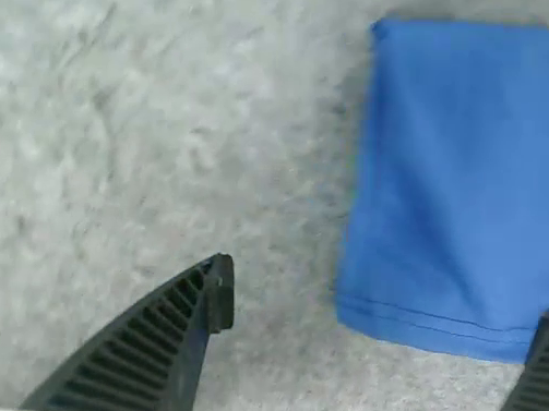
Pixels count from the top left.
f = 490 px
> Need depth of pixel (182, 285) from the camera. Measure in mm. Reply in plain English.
Pixel (182, 285) has a depth from the camera of 117 mm.
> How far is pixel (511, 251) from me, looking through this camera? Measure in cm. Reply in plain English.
The depth of pixel (511, 251) is 24.7 cm.
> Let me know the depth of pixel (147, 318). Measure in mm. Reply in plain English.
Pixel (147, 318) sits 104 mm from the camera.
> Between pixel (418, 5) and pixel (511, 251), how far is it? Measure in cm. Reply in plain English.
The straight-line distance between pixel (511, 251) and pixel (418, 5) is 13.0 cm.
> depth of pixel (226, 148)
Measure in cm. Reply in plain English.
Pixel (226, 148) appears at a camera distance of 24.8 cm.
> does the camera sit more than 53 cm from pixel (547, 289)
nope
